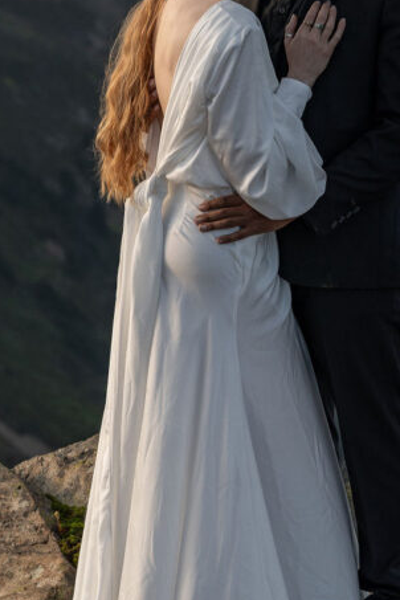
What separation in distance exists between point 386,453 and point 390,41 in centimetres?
135

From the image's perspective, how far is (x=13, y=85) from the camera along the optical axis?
190 feet

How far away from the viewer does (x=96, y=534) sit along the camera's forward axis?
4528 mm

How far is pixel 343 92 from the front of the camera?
4531 mm

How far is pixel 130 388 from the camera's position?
4.45m

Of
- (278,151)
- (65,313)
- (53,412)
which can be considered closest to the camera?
(278,151)

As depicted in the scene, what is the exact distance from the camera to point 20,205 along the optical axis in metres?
51.9

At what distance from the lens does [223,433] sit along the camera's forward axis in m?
4.30

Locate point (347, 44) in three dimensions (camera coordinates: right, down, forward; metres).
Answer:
(0.48, -0.83, 4.49)

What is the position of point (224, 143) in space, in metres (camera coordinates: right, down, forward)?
(0.07, -0.47, 4.21)

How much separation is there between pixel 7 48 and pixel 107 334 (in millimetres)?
17811

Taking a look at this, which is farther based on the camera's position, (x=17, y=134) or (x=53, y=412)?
(x=17, y=134)

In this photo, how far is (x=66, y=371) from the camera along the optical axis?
4471cm

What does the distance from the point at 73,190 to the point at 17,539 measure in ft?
162

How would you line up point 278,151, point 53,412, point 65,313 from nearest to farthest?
1. point 278,151
2. point 53,412
3. point 65,313

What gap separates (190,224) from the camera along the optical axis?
437 cm

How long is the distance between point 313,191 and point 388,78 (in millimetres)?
479

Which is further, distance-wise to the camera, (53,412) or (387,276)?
(53,412)

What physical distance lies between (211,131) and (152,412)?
2.92 ft

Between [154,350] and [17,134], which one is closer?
[154,350]

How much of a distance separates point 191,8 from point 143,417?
4.20 feet

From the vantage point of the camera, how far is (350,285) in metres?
4.52

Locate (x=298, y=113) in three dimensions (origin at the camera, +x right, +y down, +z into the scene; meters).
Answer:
(0.31, -0.58, 4.34)
